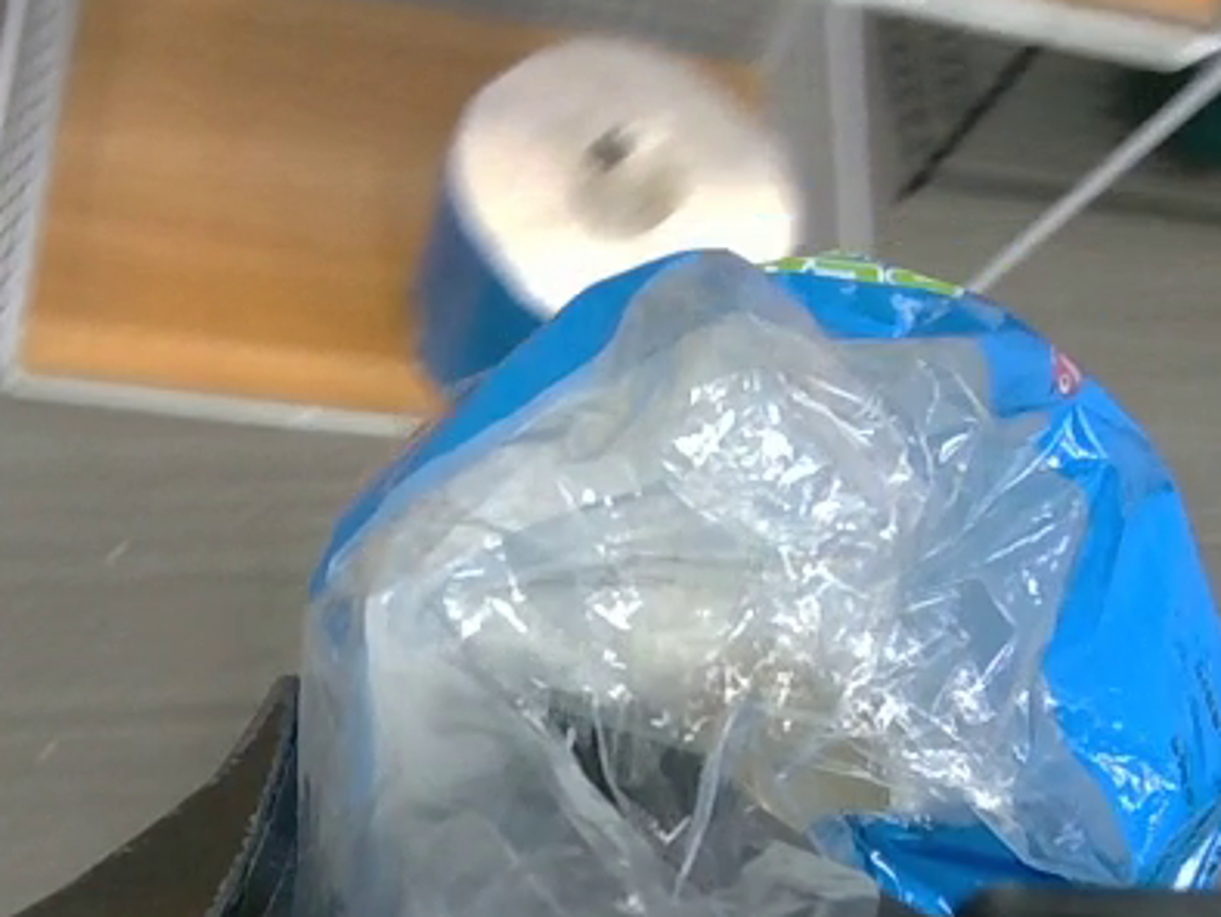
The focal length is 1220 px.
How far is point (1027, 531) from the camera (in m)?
0.116
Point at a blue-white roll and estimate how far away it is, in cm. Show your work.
Location: (599, 162)
Opposite edges: (430, 245), (752, 118)
Size in pixels = sqrt((752 - 430)^2 + (245 - 118)^2) = 346 px
Actual size ≈ 11.2 cm
Depth = focal length * actual size / size in pixels = 1220 * 11.2 / 346 = 39.5 cm
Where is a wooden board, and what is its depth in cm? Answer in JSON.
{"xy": [252, 134], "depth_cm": 47.7}
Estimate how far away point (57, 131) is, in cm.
46.0
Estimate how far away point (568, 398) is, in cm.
11.2
